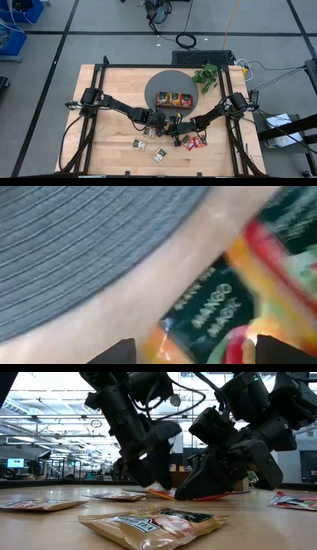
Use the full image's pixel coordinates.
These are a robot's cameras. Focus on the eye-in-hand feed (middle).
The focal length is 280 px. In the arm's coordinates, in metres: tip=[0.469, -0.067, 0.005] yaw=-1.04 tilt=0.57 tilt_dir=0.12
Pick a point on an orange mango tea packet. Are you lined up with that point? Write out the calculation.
Orange mango tea packet: pixel (221, 331)
Spot straight below the gripper: (193, 343)
Offset right in the image ≈ 0.011 m
Offset up in the image ≈ 0.005 m
Image right, in the arm's axes = (cos(yaw), sin(yaw)) = (cos(-1.04), sin(-1.04)) = (0.506, -0.862)
Image up, in the arm's axes = (-sin(yaw), cos(yaw)) = (0.862, 0.506)
Move = offset right × image right + offset up × image up = 0.011 × (0.506, -0.862) + 0.005 × (0.862, 0.506) = (0.010, -0.007) m
Goal = tip + move = (0.469, -0.067) + (0.010, -0.007) = (0.479, -0.074) m
Length of the move = √(0.010² + (-0.007)²) = 0.012 m
Lined up (within 0.02 m)? 0.012 < 0.02, so yes
